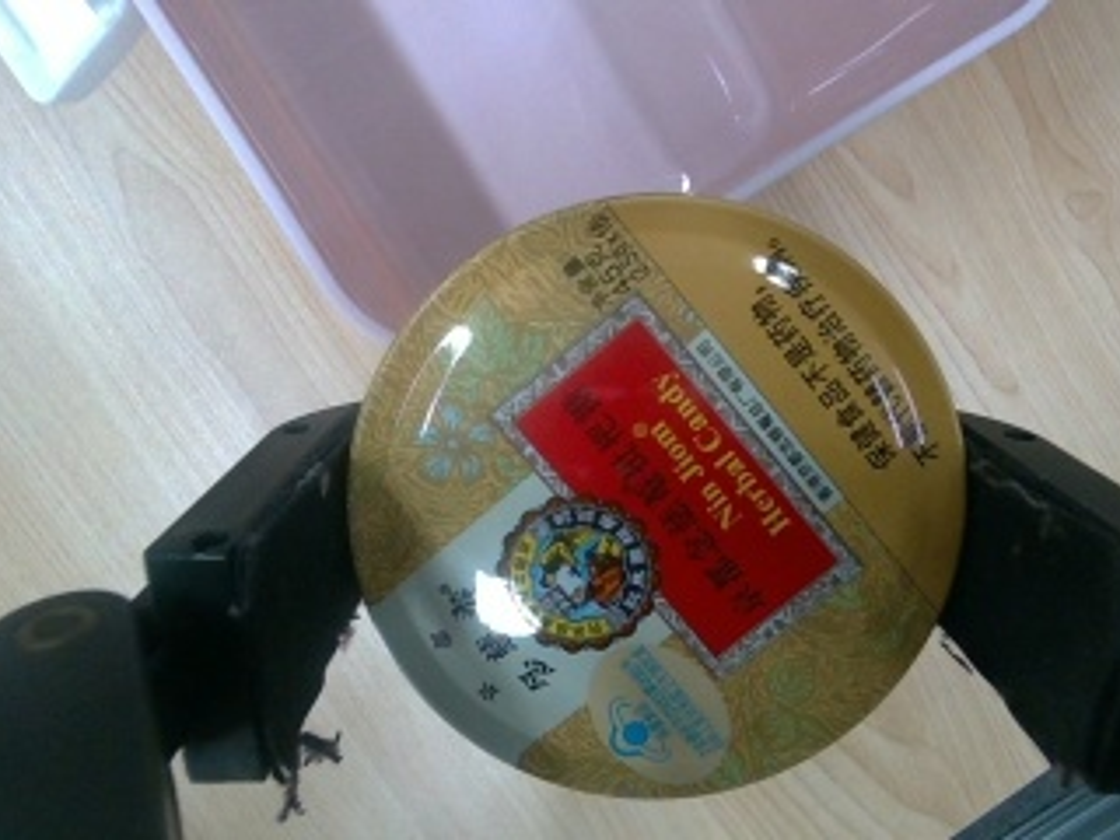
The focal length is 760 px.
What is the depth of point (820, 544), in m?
0.082
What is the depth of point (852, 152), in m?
0.268
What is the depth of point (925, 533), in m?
0.083
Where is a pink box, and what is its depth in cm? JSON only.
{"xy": [425, 117], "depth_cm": 24.6}
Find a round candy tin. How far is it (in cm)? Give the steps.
Location: (656, 449)
Edges: (351, 497), (960, 497)
Apparent size = 960 - 351 = 609 px
Physical size ≈ 6.7 cm
Depth = focal length · physical size / apparent size = 760 · 6.7 / 609 = 8.4 cm
